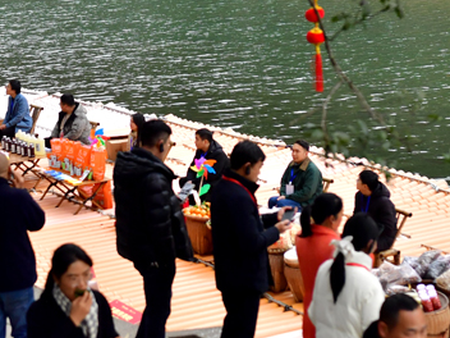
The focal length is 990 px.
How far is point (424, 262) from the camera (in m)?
8.500
